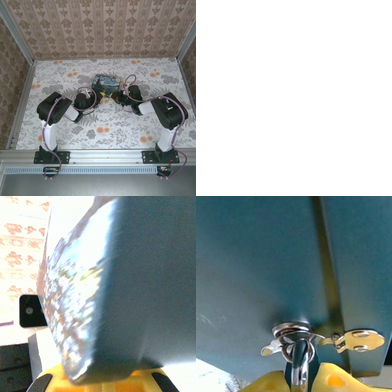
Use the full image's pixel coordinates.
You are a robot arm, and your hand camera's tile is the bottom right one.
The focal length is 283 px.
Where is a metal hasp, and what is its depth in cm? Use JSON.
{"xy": [361, 340], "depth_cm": 8.7}
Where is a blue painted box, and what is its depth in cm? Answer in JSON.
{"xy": [205, 217], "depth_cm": 4.9}
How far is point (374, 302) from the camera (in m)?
0.070
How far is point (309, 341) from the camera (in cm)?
8.4
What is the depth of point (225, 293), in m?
0.072
